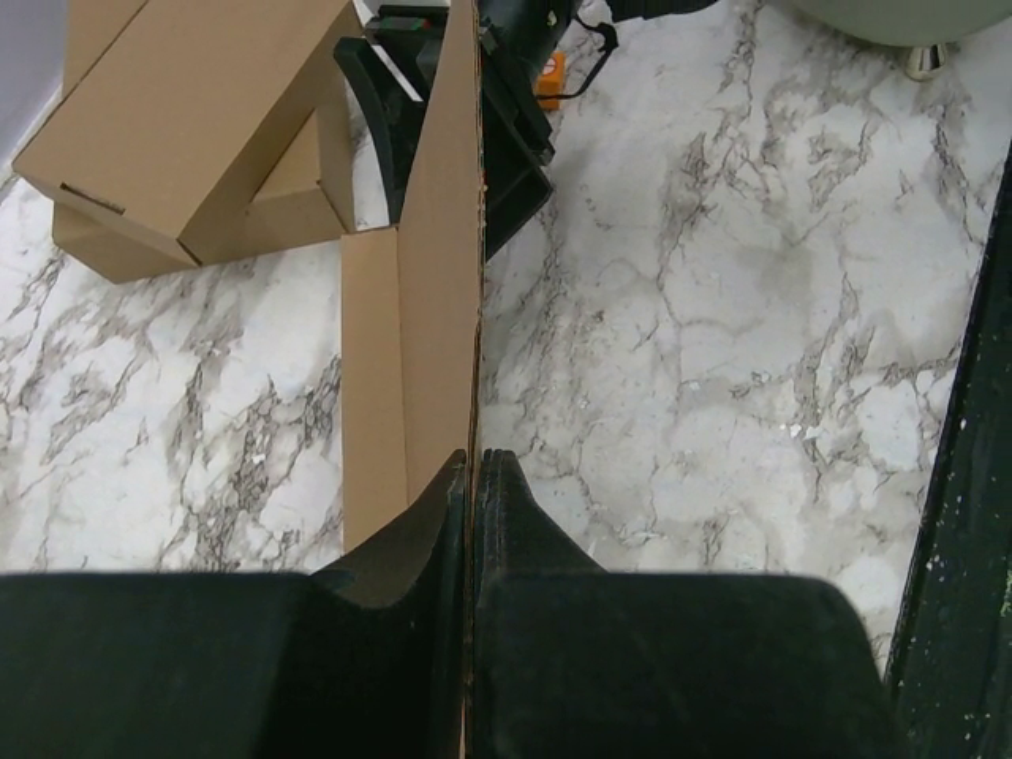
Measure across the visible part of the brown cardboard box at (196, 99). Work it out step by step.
Real size ≈ 13.6 cm
Opposite edges: (108, 47), (284, 150)
Size in the image = sqrt((284 - 108)^2 + (150 - 47)^2) = 204 px
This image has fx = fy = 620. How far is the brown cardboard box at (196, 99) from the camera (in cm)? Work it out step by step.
Depth = focal length * real size / size in the image = 620 * 13.6 / 204 = 41.3 cm
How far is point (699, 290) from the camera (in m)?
0.42
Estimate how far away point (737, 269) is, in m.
0.43
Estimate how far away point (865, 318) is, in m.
0.41
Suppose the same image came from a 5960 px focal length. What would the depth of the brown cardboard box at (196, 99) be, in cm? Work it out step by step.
Depth = focal length * real size / size in the image = 5960 * 13.6 / 204 = 397.3 cm
